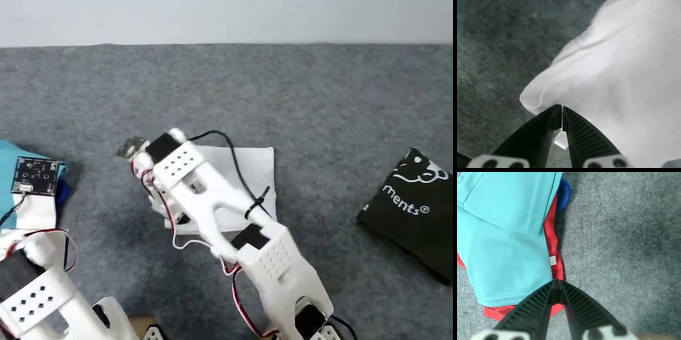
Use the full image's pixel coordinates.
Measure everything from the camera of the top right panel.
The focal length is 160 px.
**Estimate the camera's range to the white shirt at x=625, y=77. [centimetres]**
13.9 cm

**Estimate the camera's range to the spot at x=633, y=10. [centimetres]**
11.2 cm

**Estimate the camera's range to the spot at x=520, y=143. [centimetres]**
8.7 cm

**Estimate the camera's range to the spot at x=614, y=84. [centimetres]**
13.9 cm

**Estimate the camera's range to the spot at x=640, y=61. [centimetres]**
13.3 cm

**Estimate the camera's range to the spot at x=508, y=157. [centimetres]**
7.6 cm

